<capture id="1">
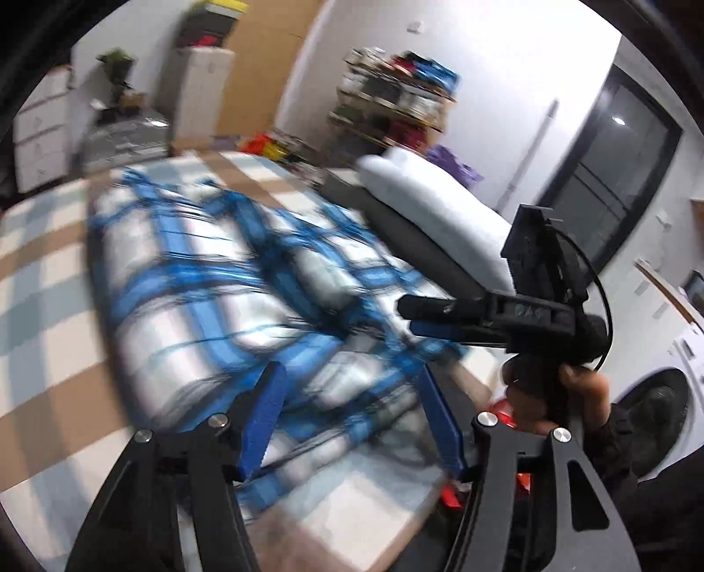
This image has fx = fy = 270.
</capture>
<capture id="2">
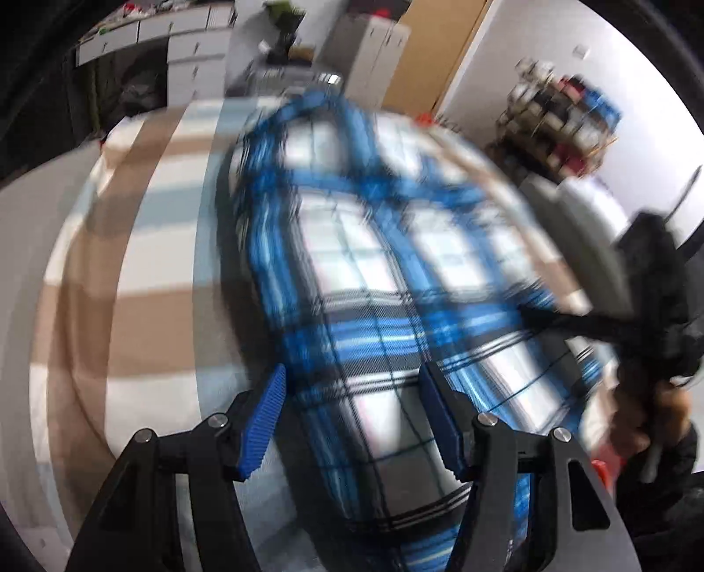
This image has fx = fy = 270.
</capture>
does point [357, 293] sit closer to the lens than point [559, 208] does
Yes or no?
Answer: yes
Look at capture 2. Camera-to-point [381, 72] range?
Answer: 113.7 cm
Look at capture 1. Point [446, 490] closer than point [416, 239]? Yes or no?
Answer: yes
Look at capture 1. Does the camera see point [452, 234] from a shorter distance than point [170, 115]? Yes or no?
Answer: yes
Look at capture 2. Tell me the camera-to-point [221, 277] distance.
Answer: 16.7 cm
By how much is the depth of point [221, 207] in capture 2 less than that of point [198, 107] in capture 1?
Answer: 84.1 cm
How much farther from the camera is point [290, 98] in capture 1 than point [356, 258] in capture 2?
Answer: 163.7 cm
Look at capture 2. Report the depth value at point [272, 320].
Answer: 12.8 cm
